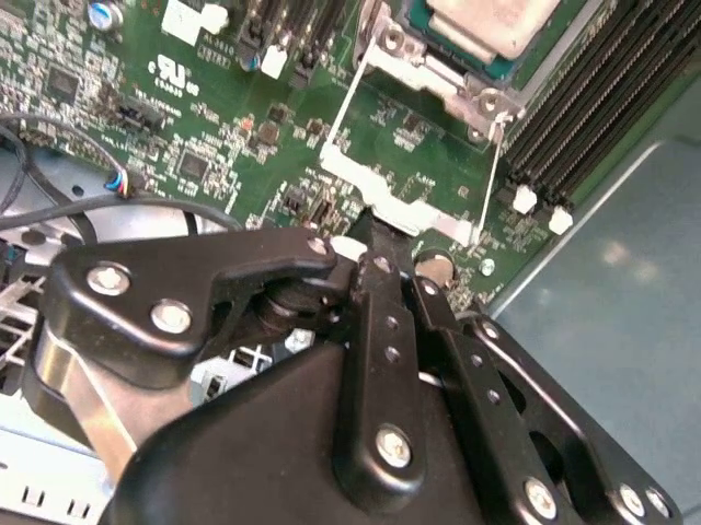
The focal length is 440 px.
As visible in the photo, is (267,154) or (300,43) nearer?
(300,43)

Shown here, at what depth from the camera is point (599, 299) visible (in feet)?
0.567

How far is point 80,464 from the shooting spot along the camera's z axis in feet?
0.568

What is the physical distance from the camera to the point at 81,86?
175 millimetres

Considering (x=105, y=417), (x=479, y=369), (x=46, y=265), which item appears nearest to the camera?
(x=105, y=417)

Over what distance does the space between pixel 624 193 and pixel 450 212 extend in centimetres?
7.3

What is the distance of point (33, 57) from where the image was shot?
0.554 ft

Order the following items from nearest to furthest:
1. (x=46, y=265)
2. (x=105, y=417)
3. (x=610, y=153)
(x=105, y=417) < (x=610, y=153) < (x=46, y=265)

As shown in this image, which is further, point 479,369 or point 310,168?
point 310,168

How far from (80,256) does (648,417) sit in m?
0.161

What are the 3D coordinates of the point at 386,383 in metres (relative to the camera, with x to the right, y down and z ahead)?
(0.006, 0.021, 0.074)

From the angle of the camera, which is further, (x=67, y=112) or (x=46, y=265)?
(x=46, y=265)

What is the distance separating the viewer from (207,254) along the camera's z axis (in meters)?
0.088

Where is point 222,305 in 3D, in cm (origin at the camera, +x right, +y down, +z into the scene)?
(-2.7, 1.0, 9.3)

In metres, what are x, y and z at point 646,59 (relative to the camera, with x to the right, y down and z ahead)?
(0.116, -0.078, 0.167)

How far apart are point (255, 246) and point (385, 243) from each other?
5.5 centimetres

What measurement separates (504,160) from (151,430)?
6.84 inches

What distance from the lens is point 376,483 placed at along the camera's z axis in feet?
0.186

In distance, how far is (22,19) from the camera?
0.162m

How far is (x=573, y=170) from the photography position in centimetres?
19.0

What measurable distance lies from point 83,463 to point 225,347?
125 mm

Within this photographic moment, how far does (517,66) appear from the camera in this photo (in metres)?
0.167

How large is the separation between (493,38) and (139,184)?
0.160 m
